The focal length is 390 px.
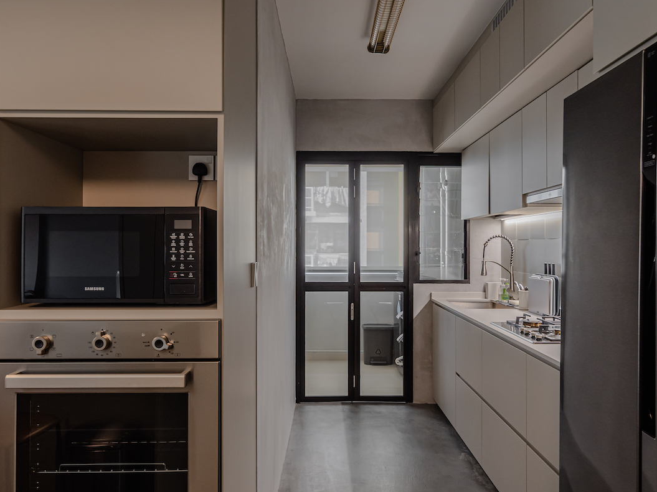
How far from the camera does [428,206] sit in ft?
11.3

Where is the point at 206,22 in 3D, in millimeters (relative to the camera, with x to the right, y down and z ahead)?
(-337, -620, 1085)

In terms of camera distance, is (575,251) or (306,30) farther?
(306,30)

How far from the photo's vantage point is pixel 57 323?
1.08 meters

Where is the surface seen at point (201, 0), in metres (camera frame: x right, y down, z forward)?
(-0.35, -0.68, 1.09)

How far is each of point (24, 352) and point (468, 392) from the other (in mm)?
2344

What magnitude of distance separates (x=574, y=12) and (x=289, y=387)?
2.68 meters

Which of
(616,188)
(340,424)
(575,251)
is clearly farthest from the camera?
(340,424)

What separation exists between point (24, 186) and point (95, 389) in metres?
0.65

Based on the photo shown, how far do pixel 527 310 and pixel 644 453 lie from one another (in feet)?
6.27

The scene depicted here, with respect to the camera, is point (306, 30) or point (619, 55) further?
point (306, 30)

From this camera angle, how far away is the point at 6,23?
1.10 meters

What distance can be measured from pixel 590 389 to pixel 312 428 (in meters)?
2.28

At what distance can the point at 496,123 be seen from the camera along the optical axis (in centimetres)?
256

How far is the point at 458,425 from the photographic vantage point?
268 cm

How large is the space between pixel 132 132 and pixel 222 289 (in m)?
0.58

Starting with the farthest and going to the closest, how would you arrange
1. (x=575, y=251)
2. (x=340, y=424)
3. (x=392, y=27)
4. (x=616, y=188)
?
(x=340, y=424), (x=392, y=27), (x=575, y=251), (x=616, y=188)

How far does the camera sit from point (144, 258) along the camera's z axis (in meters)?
1.14

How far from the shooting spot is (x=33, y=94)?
3.60ft

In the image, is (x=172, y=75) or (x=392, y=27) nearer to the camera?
(x=172, y=75)

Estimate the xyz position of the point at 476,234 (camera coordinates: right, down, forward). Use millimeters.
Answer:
(1304, -98, 3366)

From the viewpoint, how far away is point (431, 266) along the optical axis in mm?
3439

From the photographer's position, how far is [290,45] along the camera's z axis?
2502 mm
